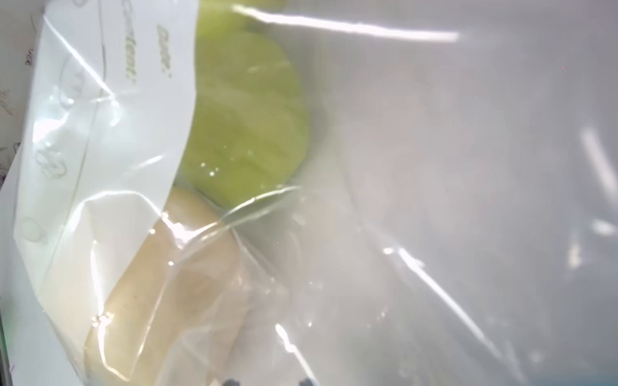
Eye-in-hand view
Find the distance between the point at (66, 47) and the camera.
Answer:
It's roughly 117 mm from the lens.
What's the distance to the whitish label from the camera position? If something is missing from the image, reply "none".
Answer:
Approximately 114 mm.
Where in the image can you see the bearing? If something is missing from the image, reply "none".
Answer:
none
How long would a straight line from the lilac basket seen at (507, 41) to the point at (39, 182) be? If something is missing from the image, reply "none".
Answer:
none
